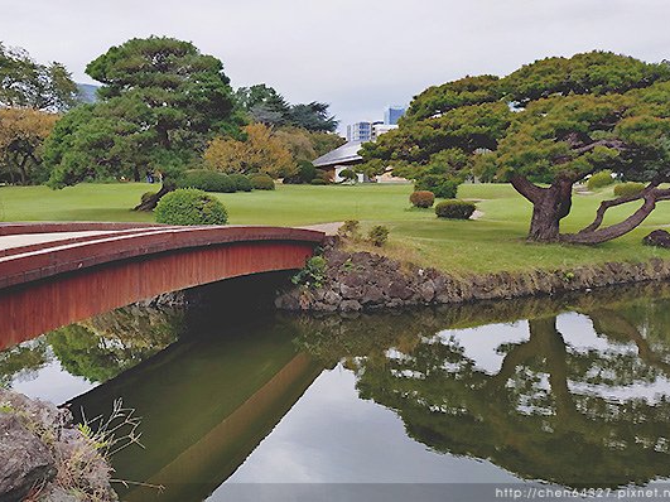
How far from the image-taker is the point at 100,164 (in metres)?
26.8

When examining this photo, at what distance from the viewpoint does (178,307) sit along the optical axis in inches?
720

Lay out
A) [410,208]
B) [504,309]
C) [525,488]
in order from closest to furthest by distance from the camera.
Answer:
[525,488] → [504,309] → [410,208]

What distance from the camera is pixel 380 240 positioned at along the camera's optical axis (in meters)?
18.6

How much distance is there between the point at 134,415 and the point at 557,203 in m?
16.6

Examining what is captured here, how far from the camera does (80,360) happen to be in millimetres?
13526

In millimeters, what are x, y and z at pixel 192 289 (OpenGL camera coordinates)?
(-3582, -967, -18265)

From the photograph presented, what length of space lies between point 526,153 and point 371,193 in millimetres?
27211

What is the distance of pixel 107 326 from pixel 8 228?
14.4 ft

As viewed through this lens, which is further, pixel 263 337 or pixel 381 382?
pixel 263 337

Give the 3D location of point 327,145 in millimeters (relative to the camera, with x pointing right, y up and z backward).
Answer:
(-793, 11090, -76274)

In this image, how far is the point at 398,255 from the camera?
1846 centimetres

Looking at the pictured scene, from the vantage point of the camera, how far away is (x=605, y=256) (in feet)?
72.7

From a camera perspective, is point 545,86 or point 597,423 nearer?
point 597,423

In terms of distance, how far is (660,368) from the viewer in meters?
12.9

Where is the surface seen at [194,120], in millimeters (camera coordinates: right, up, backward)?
(-5466, 5098, -28376)

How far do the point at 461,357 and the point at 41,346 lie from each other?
841 centimetres

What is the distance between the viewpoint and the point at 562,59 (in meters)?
22.8

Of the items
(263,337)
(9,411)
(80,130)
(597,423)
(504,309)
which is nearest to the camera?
(9,411)

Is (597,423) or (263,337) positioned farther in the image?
(263,337)

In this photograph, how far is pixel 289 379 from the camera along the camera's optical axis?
1258 centimetres

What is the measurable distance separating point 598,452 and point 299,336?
7.75 meters

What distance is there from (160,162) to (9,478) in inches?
928
